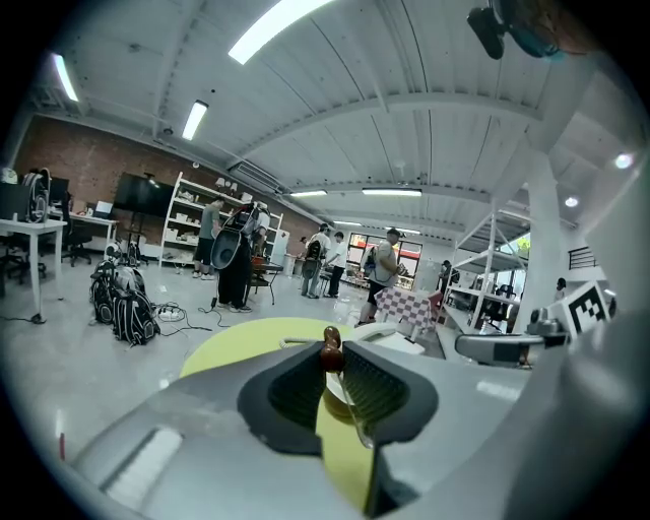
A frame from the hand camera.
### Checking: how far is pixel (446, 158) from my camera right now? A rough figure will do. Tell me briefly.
The z-distance from the camera to pixel (446, 158) is 1.6 m.

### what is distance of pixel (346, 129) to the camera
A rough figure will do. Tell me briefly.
Pixel (346, 129) sits 1.7 m from the camera.

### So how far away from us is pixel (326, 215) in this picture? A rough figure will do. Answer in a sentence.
The distance between the camera and pixel (326, 215) comes out to 4.8 m.

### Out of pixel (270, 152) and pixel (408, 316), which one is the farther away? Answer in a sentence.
As for pixel (270, 152) and pixel (408, 316), the farther away is pixel (270, 152).

